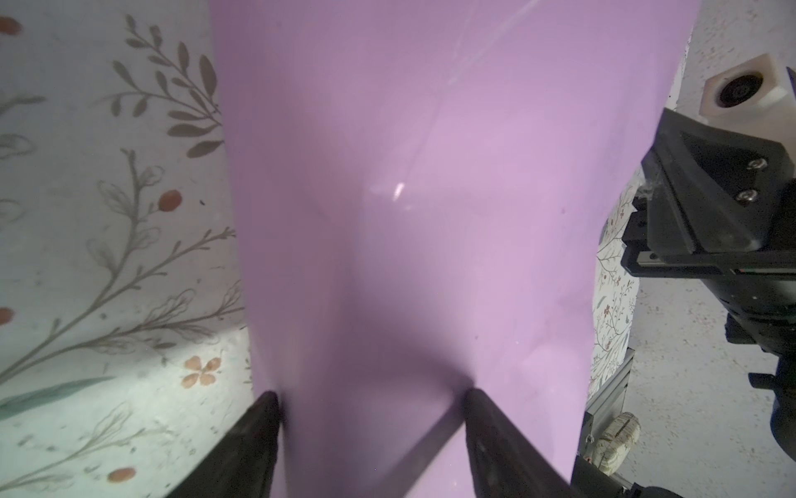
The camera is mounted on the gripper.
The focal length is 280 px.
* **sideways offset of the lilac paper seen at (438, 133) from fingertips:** right by 1.3 centimetres
